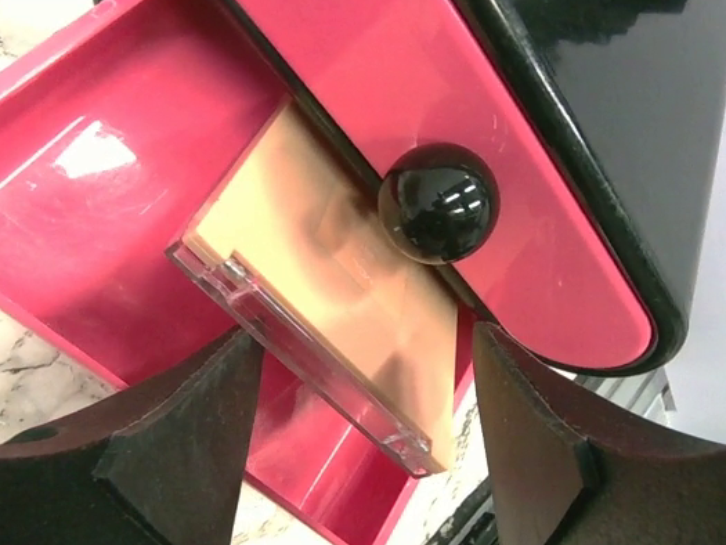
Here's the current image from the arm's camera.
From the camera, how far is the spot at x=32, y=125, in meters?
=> Close to 0.146 m.
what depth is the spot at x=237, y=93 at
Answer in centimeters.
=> Its depth is about 18.6 cm.
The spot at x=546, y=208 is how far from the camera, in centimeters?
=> 13.6 cm, roughly.
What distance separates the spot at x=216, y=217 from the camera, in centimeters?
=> I'd estimate 11.7 cm.
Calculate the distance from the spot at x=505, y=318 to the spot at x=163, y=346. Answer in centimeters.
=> Just about 11.1 cm.
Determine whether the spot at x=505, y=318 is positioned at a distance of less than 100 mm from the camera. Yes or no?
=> No
